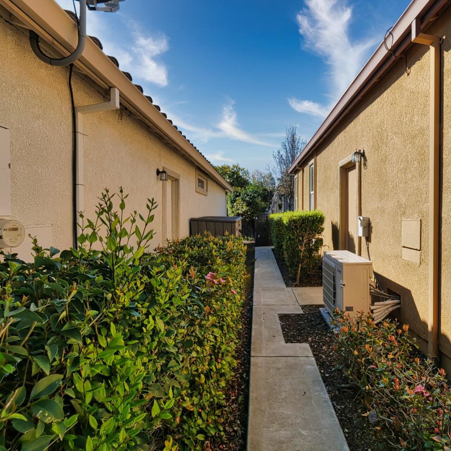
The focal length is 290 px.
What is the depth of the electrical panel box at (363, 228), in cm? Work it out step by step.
Opposite edges: (363, 216), (363, 237)
Physical size ≈ 31.0 cm
Size in the image = 237 - 216 = 21 px
Depth = focal length · physical size / size in the image = 290 · 31.0 / 21 = 428.1 cm
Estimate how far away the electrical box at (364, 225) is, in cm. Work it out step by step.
Opposite edges: (364, 216), (364, 237)
Physical size ≈ 31.0 cm
Size in the image = 237 - 216 = 21 px
Depth = focal length · physical size / size in the image = 290 · 31.0 / 21 = 428.1 cm
